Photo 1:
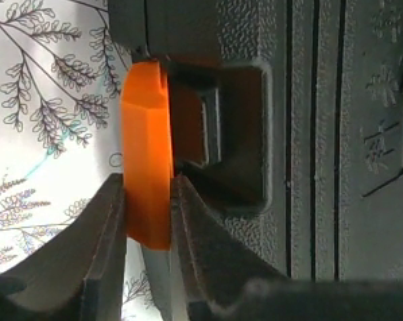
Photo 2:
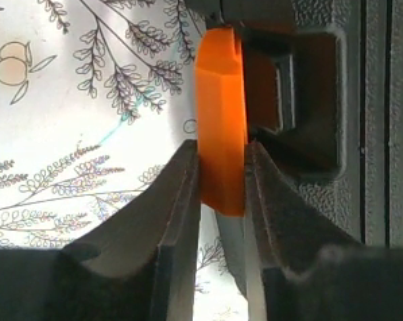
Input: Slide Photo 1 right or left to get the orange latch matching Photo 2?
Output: right
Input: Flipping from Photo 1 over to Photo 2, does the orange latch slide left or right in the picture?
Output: right
